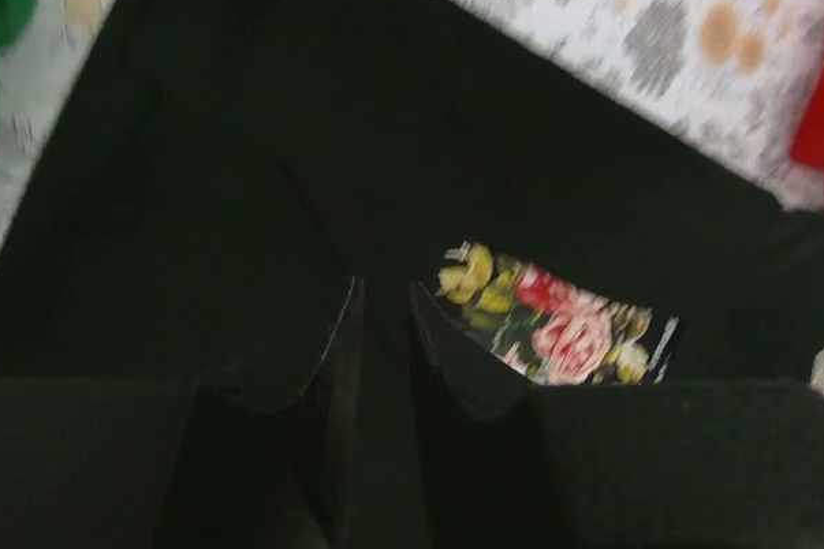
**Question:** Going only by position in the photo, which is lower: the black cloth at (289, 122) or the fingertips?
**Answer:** The fingertips

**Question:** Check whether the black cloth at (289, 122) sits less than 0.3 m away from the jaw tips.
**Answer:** Yes

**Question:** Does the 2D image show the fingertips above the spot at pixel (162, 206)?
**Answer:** No

